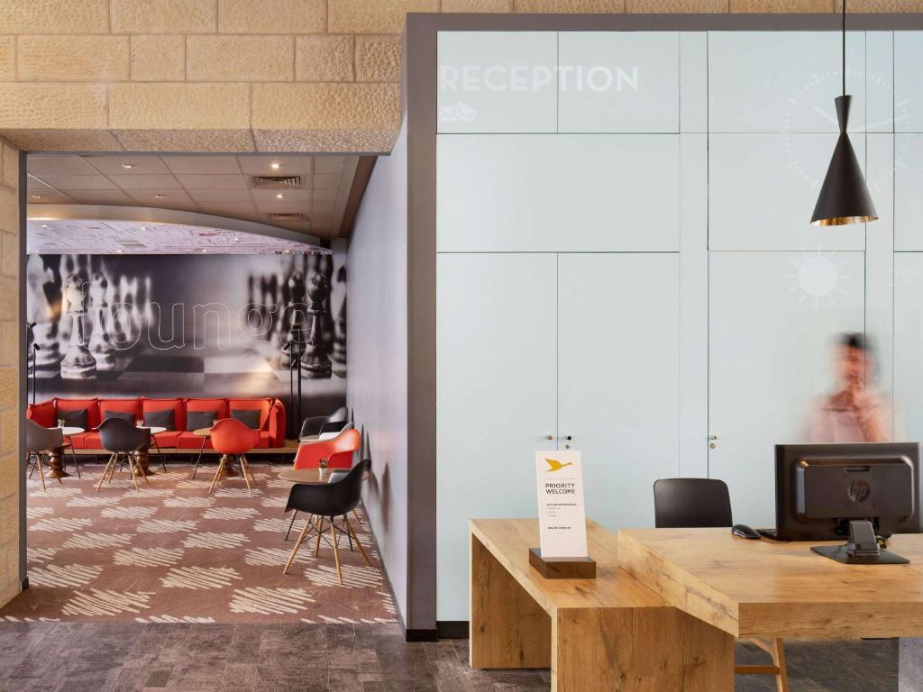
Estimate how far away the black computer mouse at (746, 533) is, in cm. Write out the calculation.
Edge pixels: (732, 526), (760, 538)
Actual span ≈ 13.1 cm
Span in the image = √((760 - 732)² + (538 - 526)²) = 30 px
Focal length ≈ 690 px
Depth = focal length × actual span / span in the image = 690 × 13.1 / 30 = 301.3 cm
